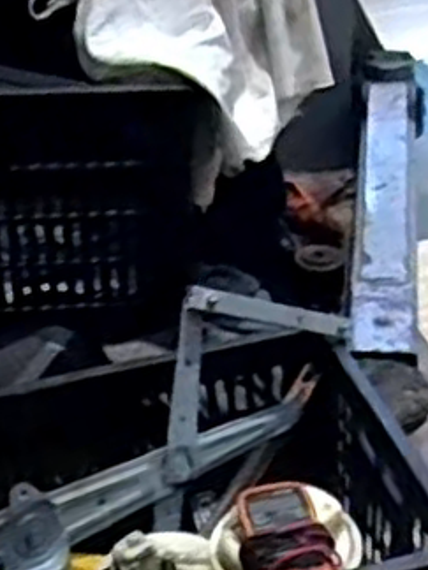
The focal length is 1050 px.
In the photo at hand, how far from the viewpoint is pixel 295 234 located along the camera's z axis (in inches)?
65.63

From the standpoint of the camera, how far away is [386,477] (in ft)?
3.121

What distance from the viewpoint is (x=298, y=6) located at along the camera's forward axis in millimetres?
1315

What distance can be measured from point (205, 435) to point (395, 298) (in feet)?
1.715

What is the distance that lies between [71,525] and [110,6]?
0.563 m

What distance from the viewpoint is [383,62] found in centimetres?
192.8

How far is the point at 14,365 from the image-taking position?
1145 mm

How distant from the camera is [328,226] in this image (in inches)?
70.07

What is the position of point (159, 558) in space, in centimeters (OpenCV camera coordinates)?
(-4.5, 22.8, 86.0)

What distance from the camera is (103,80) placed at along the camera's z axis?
1120 mm

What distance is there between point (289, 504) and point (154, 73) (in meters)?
0.500

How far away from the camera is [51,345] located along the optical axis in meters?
1.150

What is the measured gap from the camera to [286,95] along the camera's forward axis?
1.324 metres

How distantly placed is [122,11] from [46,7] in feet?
0.310

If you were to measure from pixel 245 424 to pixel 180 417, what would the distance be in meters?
0.087

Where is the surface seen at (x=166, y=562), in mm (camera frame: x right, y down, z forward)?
(-39, 230, 859)

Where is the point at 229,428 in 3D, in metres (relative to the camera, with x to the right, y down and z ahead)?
(0.015, 0.138, 1.005)
